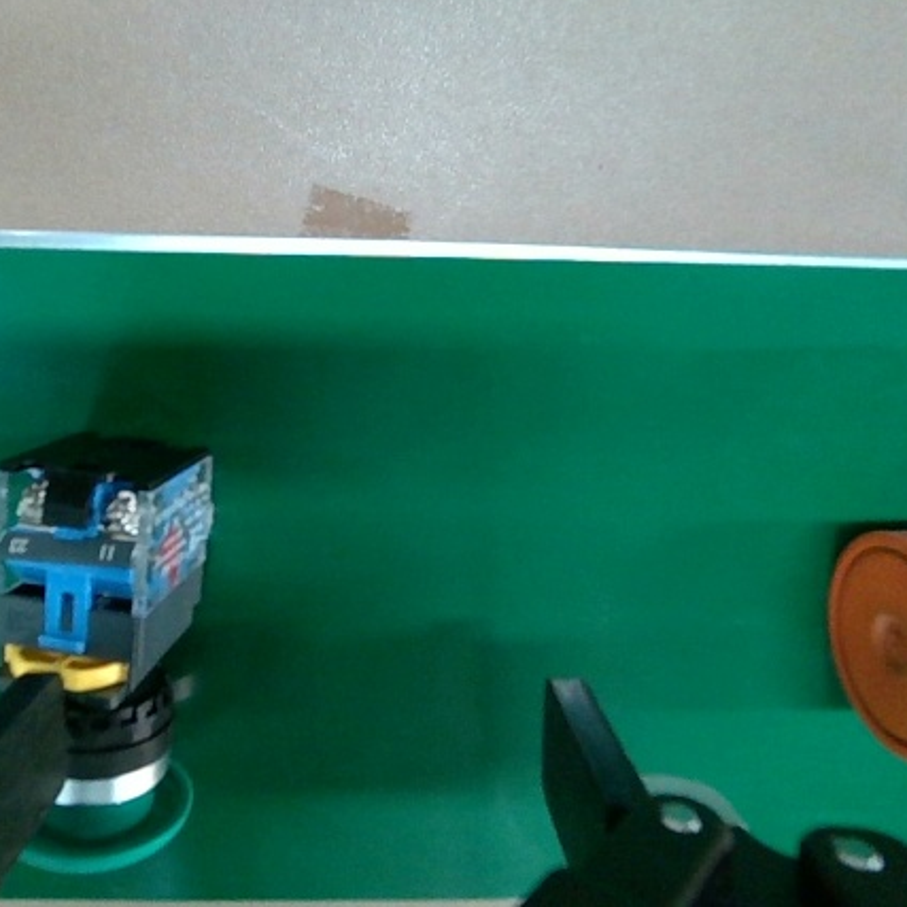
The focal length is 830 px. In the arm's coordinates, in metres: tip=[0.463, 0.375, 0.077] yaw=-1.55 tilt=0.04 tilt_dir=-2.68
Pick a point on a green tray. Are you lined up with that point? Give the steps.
Green tray: at (502, 476)
Going straight down, the gripper lands at: (312, 665)
Error right in the picture: about 0.040 m
Error up in the picture: about 0.041 m
Picture right, in the arm's axes = (cos(yaw), sin(yaw)) = (cos(-1.55), sin(-1.55)) = (0.021, -1.000)
Picture up, in the arm's axes = (-sin(yaw), cos(yaw)) = (1.000, 0.021)
Move = error right * picture right + error up * picture up = 0.040 * (0.021, -1.000) + 0.041 * (1.000, 0.021) = (0.042, -0.039) m
Target = tip + move = (0.463, 0.375) + (0.042, -0.039) = (0.505, 0.336) m
Length of the move = sqrt(0.042^2 + (-0.039)^2) = 0.057 m
Lined up (within 0.02 m)? 0.057 >= 0.02, so no
